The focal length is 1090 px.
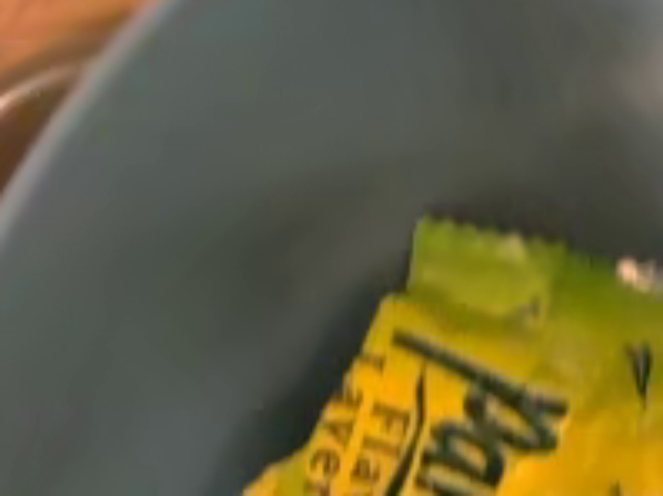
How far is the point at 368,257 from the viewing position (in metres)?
0.134

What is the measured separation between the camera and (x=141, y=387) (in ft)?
0.411

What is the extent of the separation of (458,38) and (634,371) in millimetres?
44

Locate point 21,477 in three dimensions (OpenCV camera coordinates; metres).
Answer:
(-0.031, 0.024, 0.118)

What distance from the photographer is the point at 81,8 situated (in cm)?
17.0

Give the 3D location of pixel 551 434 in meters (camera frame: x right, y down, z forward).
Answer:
(0.023, 0.020, 0.114)

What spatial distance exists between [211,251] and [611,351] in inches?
1.78

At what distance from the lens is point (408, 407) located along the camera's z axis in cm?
11.9

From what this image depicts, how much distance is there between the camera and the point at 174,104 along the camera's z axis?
116mm

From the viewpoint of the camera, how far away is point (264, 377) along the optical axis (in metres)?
0.133

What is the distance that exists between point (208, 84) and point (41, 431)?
3.9cm

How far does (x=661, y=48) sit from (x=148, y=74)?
0.062 m

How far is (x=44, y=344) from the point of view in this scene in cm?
11.7

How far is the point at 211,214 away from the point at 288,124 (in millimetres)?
13

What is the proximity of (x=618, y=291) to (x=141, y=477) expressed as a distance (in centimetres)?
5.7

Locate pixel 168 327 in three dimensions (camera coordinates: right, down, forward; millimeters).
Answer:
(-17, 9, 125)

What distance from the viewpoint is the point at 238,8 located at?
0.378 feet

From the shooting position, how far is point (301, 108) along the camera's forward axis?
12.4cm
